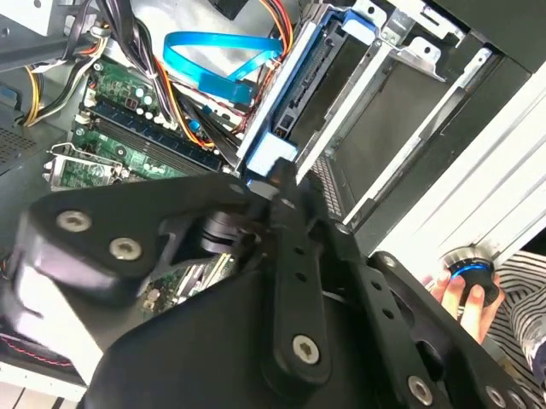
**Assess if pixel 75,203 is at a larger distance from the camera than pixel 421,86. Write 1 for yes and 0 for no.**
0

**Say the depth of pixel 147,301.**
about 42.7cm

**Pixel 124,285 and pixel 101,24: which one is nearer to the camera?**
pixel 124,285

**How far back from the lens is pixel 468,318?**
about 39.7cm

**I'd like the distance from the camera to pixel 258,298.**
about 8.0cm

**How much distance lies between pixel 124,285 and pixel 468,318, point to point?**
about 44.0cm

